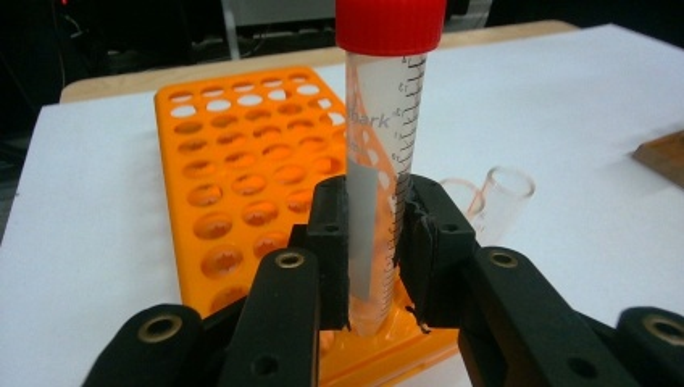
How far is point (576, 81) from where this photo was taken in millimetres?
417

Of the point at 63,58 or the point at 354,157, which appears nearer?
the point at 354,157

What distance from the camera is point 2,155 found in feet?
3.53

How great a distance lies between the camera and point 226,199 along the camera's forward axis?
182mm

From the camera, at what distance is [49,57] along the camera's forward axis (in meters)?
1.11

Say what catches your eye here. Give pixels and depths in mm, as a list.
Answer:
- orange plastic rack [242,176]: 195 mm
- red screw cap [391,26]: 58 mm

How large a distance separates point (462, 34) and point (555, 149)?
1.124ft

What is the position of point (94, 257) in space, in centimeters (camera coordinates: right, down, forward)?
(-14.9, 3.8, 20.8)

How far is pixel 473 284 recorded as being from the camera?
7.1 centimetres

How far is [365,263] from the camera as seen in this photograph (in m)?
0.09

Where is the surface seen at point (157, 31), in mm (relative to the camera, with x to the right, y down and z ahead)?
(-801, -706, 1506)

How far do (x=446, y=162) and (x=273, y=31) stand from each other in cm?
208.9

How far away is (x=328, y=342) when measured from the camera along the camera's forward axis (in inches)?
5.07

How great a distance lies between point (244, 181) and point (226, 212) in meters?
0.03

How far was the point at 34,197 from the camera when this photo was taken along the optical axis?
9.48 inches

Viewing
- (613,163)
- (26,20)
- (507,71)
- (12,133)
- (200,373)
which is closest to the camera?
(200,373)

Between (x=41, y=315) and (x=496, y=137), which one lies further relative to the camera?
(x=496, y=137)

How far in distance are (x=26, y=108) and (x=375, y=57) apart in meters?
1.51
